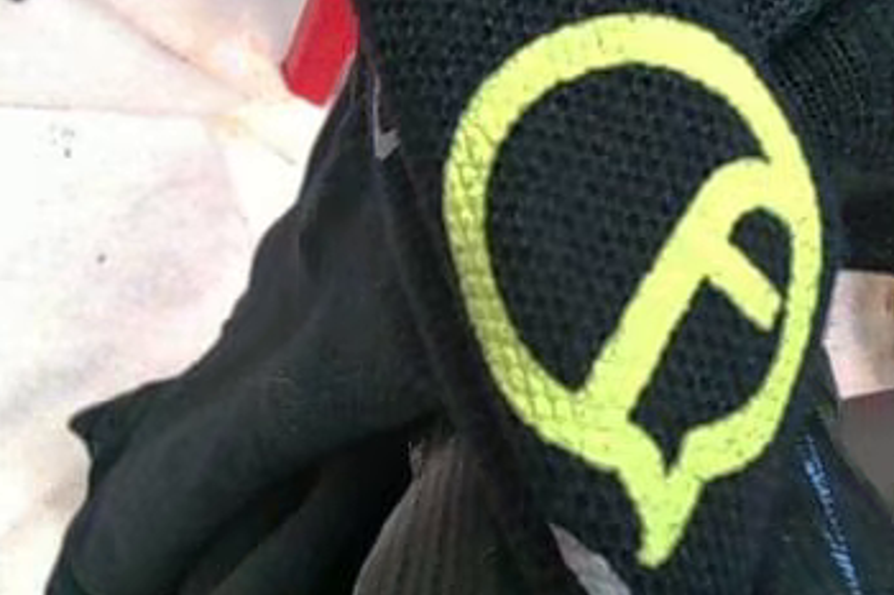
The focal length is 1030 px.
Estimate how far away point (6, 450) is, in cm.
77.6
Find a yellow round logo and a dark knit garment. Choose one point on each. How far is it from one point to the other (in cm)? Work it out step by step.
Yellow round logo: pixel (583, 420), depth ≈ 5.6 cm
Dark knit garment: pixel (703, 47), depth ≈ 6.0 cm
Difference in the image plane ≈ 2.2 cm
Depth difference = 6.0 - 5.6 = 0.4 cm
Straight-line distance = sqrt(difference in the image plane^2 + depth difference^2) = sqrt(2.2^2 + 0.4^2) = 2.2 cm
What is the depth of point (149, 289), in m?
0.88
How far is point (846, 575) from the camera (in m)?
0.06
